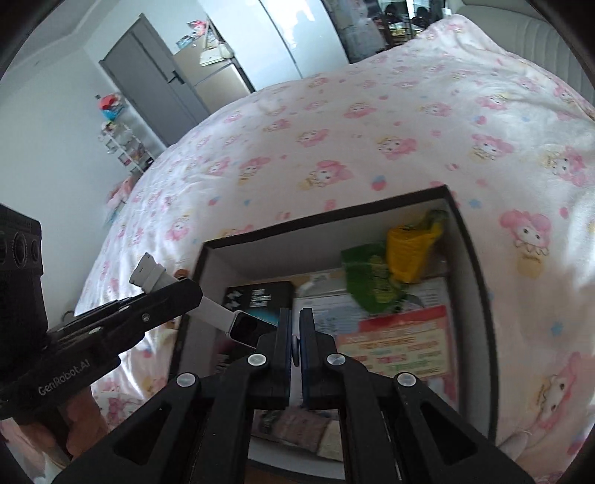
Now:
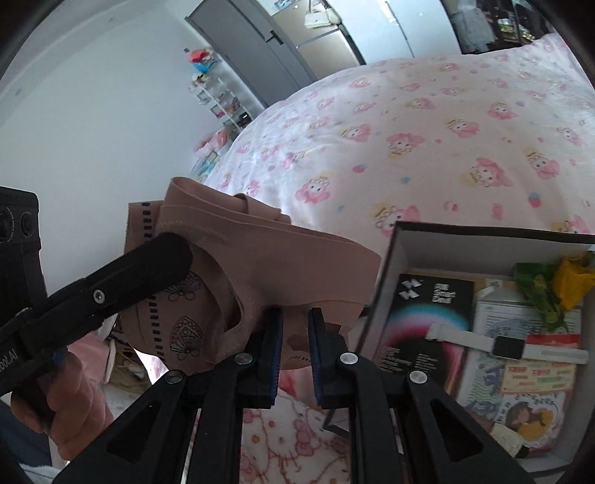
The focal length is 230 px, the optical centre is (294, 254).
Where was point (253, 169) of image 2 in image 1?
[141, 217]
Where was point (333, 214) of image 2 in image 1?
[189, 247]
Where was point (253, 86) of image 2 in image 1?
[157, 129]
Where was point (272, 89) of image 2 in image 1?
[174, 131]
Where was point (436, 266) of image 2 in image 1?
[262, 274]
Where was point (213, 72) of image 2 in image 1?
[121, 119]
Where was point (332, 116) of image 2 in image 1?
[205, 154]
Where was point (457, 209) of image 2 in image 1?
[289, 216]
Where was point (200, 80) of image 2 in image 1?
[108, 128]
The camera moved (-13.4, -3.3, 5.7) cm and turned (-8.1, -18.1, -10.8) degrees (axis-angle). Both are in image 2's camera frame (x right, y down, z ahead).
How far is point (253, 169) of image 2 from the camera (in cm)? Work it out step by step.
In image 1: (141, 217)
Lens distortion: too large to triangulate
Estimated depth ≈ 72.6 cm
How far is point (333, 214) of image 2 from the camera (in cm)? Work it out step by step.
In image 1: (189, 247)
Lens distortion: too large to triangulate
Estimated depth ≈ 43.0 cm
